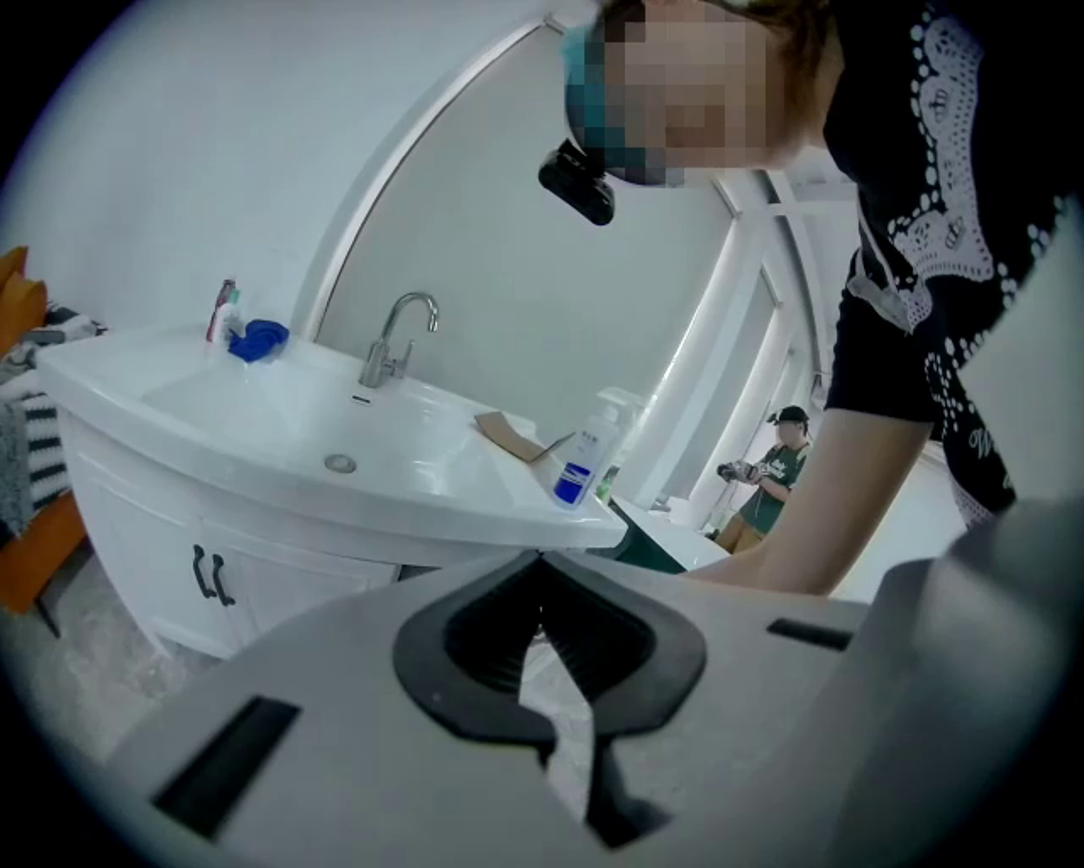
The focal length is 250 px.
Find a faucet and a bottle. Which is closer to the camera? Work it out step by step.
Faucet: at (378, 368), depth: about 54.9 cm
Bottle: at (593, 445), depth: about 45.2 cm
Comparison: 45.2 < 54.9
Closer: bottle
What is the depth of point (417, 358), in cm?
79.6
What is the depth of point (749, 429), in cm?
178.5
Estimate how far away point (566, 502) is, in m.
0.472
